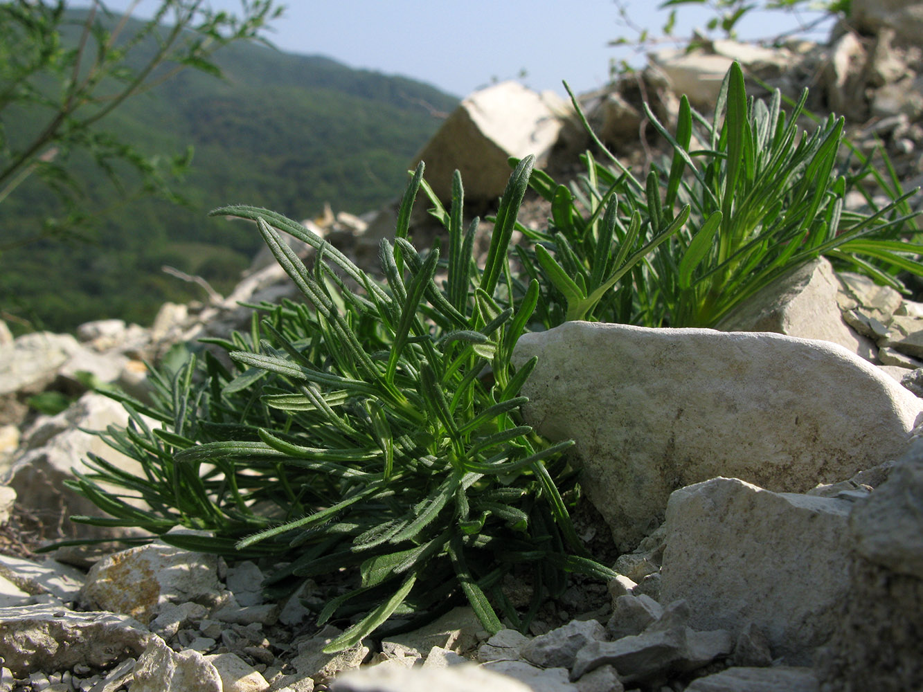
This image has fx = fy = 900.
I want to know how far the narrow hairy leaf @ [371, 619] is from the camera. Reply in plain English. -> The narrow hairy leaf @ [371, 619] sits 46.6cm from the camera.
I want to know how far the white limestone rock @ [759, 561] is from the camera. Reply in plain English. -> The white limestone rock @ [759, 561] sits 42.5cm from the camera.
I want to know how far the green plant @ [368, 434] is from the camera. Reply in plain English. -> The green plant @ [368, 434] sits 53.8cm from the camera.
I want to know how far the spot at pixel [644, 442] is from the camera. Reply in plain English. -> The spot at pixel [644, 442] sits 51.6cm from the camera.
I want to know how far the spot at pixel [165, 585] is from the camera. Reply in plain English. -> The spot at pixel [165, 585] sits 58.7cm from the camera.
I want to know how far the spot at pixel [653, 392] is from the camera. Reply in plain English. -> The spot at pixel [653, 392] sits 50.7cm from the camera.
